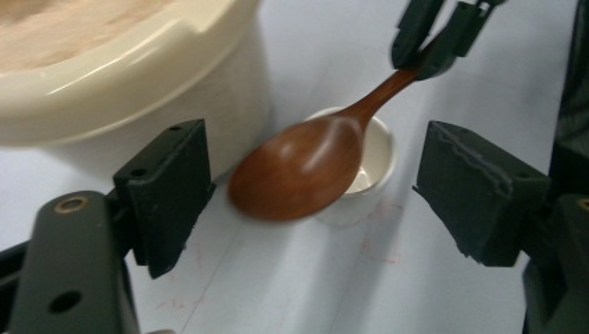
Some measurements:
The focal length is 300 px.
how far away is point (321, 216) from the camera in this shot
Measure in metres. Somewhere near 0.220 m.
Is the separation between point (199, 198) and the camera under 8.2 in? Yes
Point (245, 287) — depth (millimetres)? Somewhere near 221 mm.
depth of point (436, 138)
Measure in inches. I'd estimate 3.8 in.
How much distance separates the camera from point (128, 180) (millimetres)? It's about 73 mm away.
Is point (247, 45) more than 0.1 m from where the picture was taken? Yes
